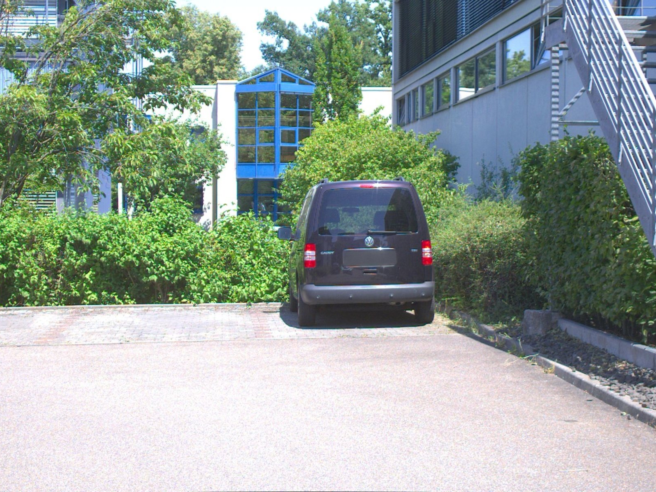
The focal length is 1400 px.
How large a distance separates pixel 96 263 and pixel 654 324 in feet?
36.2

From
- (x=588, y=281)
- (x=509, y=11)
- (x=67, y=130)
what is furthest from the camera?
(x=509, y=11)

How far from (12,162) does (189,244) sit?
14.1ft

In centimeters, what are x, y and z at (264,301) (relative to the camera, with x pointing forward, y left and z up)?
(2141, 97, -84)

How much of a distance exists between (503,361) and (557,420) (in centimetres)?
359

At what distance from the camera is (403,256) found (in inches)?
684

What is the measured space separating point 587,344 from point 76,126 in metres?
12.2

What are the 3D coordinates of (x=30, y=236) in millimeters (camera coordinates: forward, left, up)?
(21221, 4505, 144)

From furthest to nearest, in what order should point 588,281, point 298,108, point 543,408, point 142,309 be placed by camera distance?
point 298,108, point 142,309, point 588,281, point 543,408

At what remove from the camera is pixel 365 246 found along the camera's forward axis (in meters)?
17.3

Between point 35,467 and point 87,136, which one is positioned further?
point 87,136

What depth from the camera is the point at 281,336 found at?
16.7 meters

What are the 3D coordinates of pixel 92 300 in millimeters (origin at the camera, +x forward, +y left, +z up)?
(21781, 3668, -844)

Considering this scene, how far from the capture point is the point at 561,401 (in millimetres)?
11426

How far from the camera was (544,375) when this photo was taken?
1299 cm

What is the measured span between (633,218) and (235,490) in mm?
5902

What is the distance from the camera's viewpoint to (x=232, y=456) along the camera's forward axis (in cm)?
908

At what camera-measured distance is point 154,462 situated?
8.88 metres

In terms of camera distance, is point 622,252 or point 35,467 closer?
point 35,467

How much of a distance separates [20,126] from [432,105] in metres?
18.5

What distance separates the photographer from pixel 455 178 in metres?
28.6

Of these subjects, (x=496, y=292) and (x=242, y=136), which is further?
(x=242, y=136)

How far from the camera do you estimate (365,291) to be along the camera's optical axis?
17.2 meters
